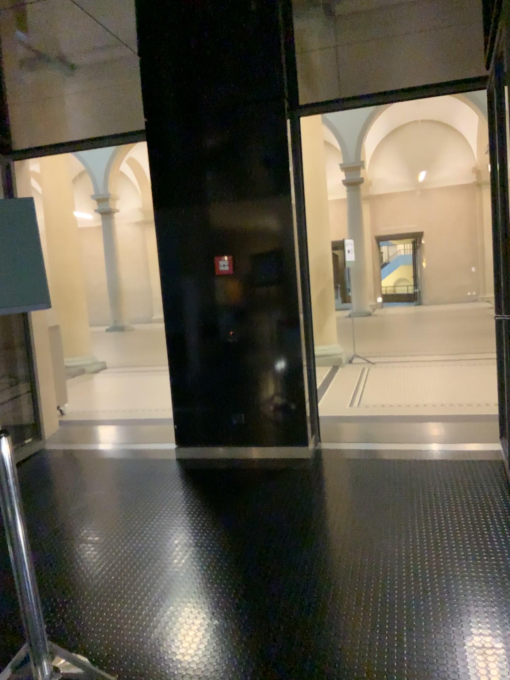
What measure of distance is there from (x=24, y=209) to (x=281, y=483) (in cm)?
247

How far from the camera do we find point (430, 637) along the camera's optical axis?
221cm

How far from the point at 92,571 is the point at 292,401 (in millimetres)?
1881

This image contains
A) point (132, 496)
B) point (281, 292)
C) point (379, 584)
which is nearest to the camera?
point (379, 584)

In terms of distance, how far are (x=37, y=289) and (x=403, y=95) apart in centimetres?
316

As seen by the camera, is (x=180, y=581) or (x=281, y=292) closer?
(x=180, y=581)

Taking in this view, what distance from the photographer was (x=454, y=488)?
3504 mm

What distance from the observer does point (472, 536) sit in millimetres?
2959

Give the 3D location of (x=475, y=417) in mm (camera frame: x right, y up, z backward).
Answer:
(1804, -688, -4633)

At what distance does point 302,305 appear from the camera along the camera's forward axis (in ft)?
13.6

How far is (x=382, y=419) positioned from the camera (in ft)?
16.2

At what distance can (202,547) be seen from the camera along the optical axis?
3.03 meters

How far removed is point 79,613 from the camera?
8.28 feet

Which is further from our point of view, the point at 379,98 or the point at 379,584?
the point at 379,98

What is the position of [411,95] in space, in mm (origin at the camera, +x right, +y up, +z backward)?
(1137, 1705, -4098)

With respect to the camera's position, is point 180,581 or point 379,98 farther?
point 379,98

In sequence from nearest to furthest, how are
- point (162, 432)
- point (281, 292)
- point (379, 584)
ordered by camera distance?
point (379, 584)
point (281, 292)
point (162, 432)

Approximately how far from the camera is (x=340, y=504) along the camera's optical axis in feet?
11.1

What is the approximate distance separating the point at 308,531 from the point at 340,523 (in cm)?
20

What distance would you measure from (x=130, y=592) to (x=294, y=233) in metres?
2.65

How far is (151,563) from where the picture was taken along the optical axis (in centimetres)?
291

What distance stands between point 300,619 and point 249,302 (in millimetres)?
2329

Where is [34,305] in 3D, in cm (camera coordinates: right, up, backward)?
(-82, 10, -213)
